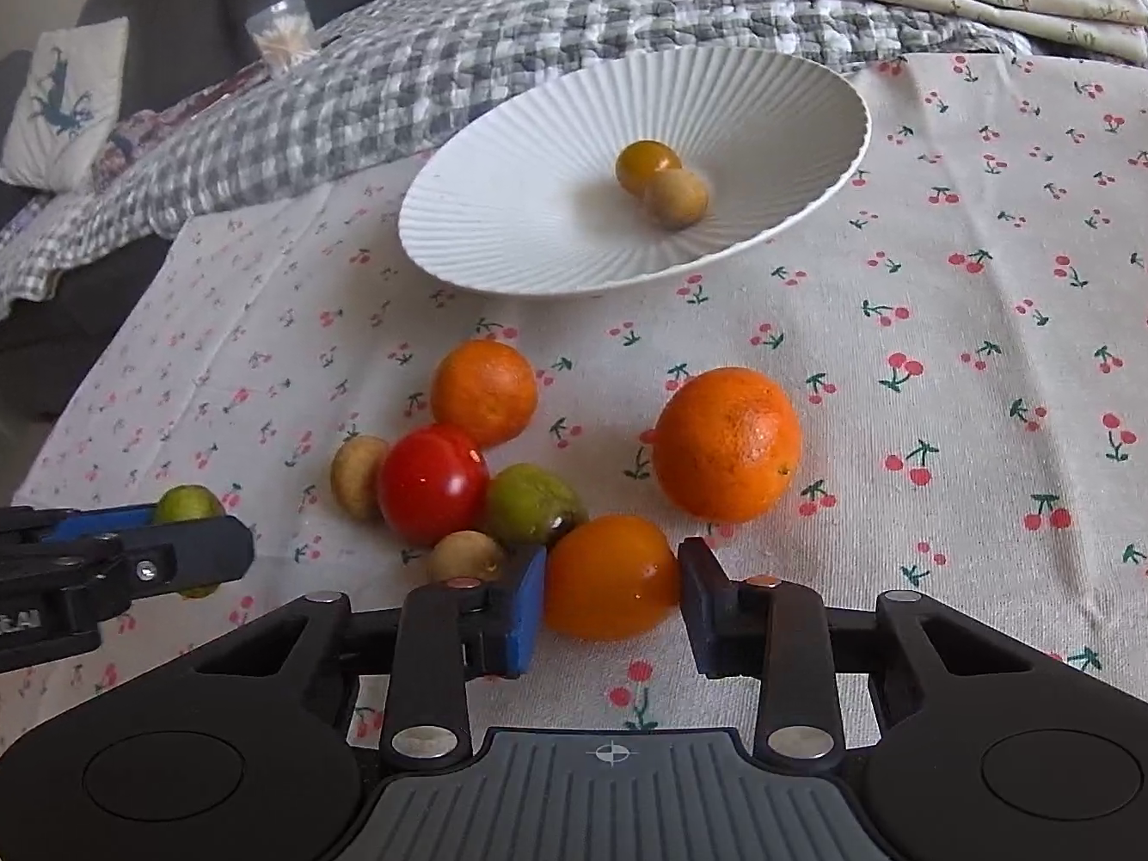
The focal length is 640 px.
Prompt: Confirm or deny: the orange fruit located at (725, 452) is wider than 2cm.
Response: Yes.

